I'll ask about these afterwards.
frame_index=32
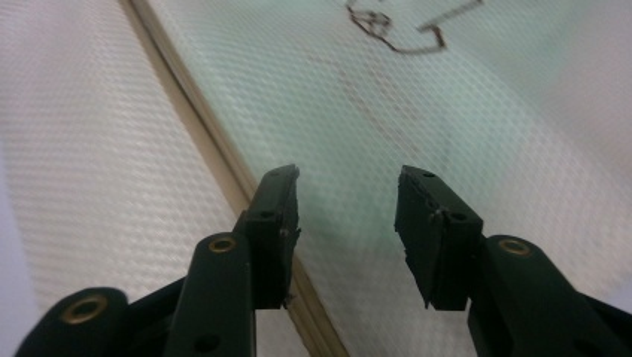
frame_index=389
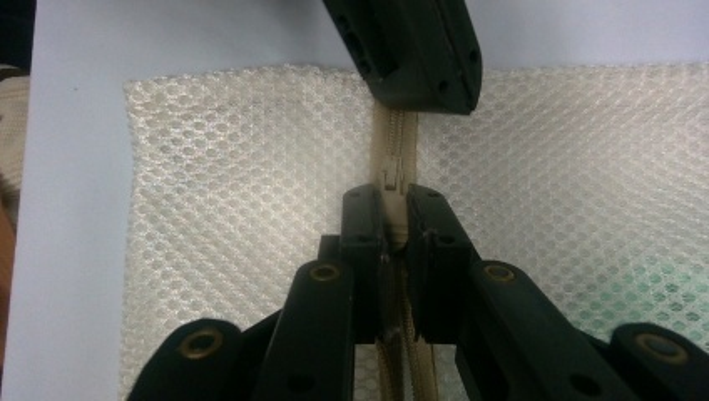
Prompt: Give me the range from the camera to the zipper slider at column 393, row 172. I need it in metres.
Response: Around 0.10 m.

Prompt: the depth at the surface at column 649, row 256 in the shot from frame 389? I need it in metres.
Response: Looks like 0.11 m.

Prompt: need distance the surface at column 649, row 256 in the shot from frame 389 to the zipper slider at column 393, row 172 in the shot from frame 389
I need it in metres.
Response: 0.09 m

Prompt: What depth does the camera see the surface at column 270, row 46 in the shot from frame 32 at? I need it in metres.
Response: Looks like 0.17 m.

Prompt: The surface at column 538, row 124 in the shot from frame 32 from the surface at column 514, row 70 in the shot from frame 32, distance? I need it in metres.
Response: roughly 0.04 m

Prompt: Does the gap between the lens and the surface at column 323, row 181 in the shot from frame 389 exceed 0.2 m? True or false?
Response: false

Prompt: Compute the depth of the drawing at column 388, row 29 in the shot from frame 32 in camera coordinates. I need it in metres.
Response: It's roughly 0.18 m from the lens.

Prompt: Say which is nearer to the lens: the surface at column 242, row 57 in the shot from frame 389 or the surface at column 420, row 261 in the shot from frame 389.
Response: The nearer one is the surface at column 420, row 261 in the shot from frame 389.

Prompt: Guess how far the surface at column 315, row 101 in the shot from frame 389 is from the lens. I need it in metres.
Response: Looks like 0.12 m.

